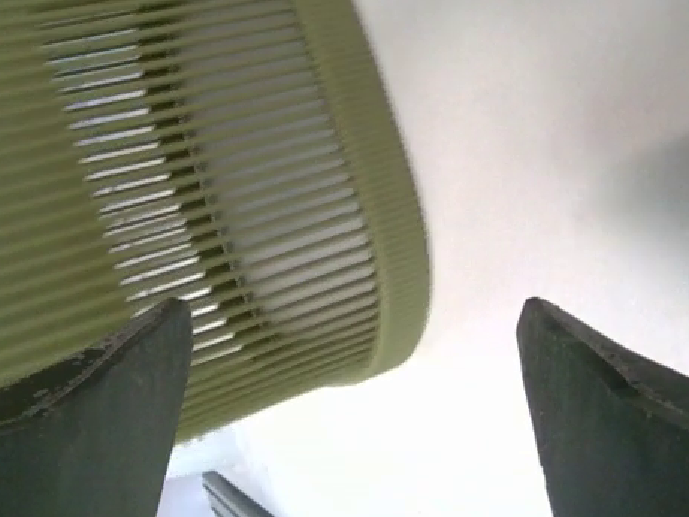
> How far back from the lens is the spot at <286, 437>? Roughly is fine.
0.48m
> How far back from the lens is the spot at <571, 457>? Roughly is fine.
0.11m
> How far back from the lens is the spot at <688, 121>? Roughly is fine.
0.14m
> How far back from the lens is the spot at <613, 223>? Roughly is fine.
0.17m
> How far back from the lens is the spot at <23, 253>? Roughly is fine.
0.19m
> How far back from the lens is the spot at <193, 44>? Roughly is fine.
0.22m
